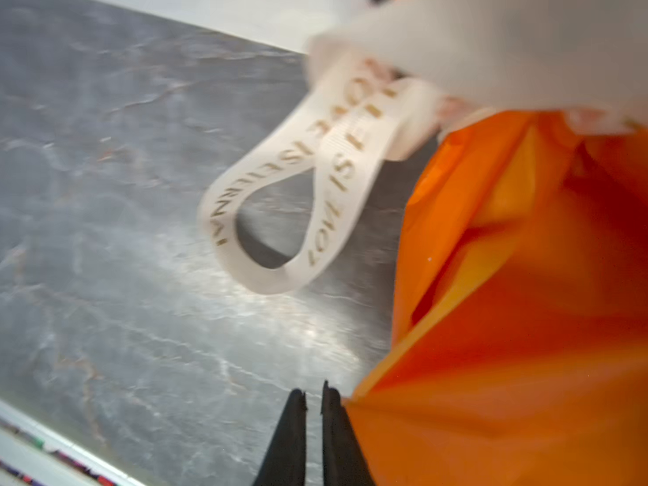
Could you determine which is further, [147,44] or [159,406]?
[159,406]

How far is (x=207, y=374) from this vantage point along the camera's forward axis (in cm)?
17.2

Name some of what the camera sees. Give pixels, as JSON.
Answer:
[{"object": "orange paper", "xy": [572, 302]}]

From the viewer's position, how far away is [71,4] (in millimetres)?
144

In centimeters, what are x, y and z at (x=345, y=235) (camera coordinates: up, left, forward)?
(0.4, -1.0, 15.0)

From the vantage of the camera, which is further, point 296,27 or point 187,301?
point 187,301

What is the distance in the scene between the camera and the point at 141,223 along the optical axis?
16.0cm

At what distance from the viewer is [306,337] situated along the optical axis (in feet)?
0.54

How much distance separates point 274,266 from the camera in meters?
0.16

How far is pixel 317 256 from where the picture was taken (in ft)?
0.51

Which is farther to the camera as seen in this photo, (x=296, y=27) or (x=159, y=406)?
(x=159, y=406)

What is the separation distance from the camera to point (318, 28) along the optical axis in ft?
0.46

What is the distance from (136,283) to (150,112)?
0.289ft

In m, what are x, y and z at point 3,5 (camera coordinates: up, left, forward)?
(0.115, 0.167, 0.146)

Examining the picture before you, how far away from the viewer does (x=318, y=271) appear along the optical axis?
0.16 m

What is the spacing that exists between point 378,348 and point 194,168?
0.438 ft

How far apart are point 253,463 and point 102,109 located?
206mm

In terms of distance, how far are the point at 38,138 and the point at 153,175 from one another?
0.223ft
